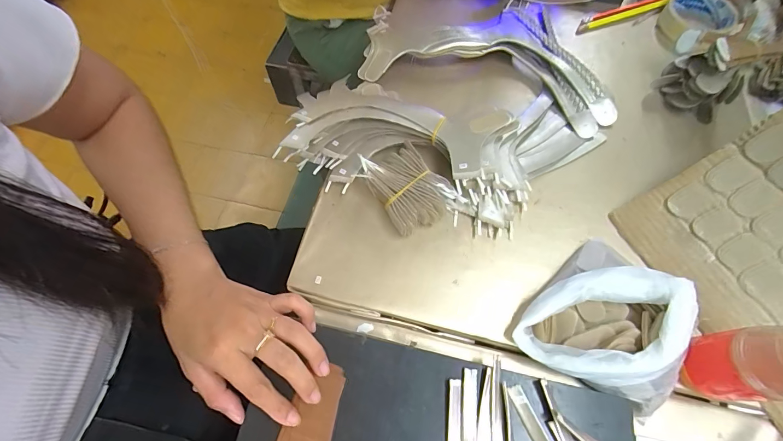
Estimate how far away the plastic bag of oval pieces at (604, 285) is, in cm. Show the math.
Edge pixels: (528, 305), (675, 386)
Actual span ~ 14.4 cm
Span in pixels = sqrt((675 - 528)**2 + (386 - 305)**2) = 168 px
Focal length ~ 360 px
Distance from the camera = focal length * actual span / span in pixels = 360 * 14.4 / 168 = 30.9 cm
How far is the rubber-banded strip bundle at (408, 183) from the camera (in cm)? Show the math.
Edge pixels: (358, 155), (472, 212)
Actual span ~ 13.5 cm
Span in pixels = sqrt((472 - 358)**2 + (212 - 155)**2) = 127 px
Distance from the camera = focal length * actual span / span in pixels = 360 * 13.5 / 127 = 38.3 cm
